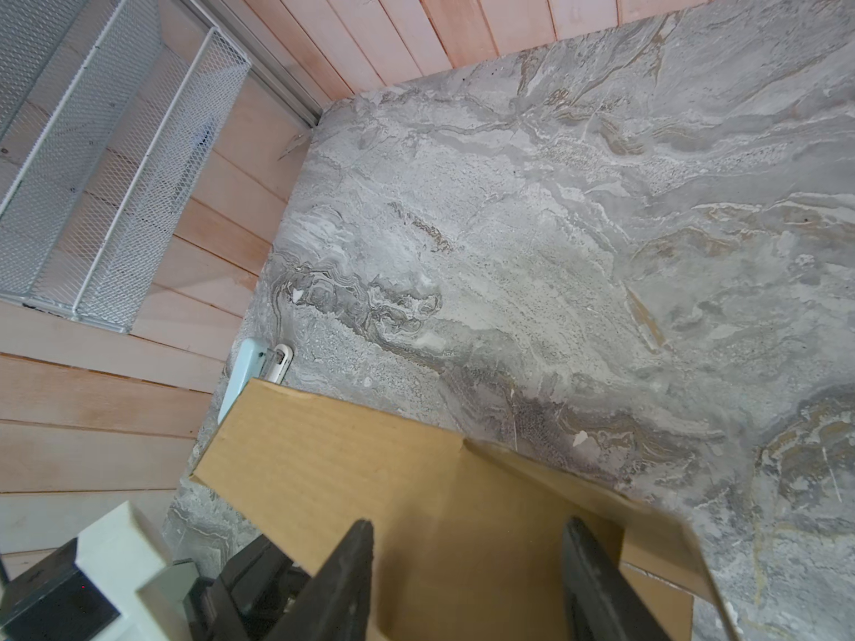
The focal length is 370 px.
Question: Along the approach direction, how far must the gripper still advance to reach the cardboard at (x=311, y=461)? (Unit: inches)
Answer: Around 1.6 inches

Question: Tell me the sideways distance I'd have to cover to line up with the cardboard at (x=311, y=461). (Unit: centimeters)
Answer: Left 5.9 centimeters

